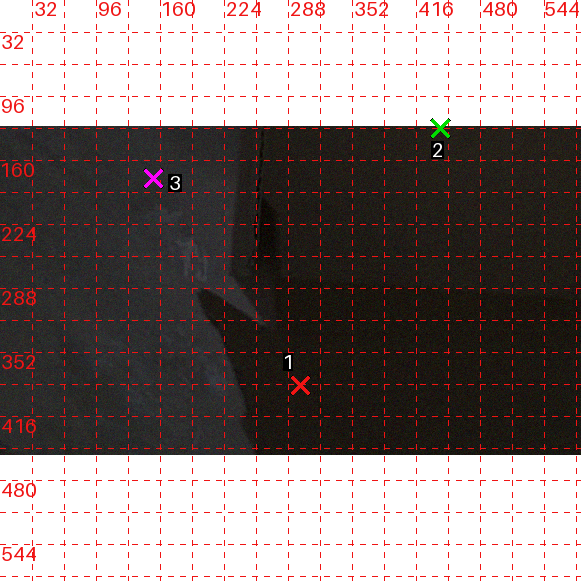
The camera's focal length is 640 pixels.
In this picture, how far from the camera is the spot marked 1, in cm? About 17.6 cm.
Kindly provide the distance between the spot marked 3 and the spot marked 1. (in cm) About 15.1 cm.
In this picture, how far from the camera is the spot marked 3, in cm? About 28.8 cm.
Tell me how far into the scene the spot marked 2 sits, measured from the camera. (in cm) About 25.8 cm.
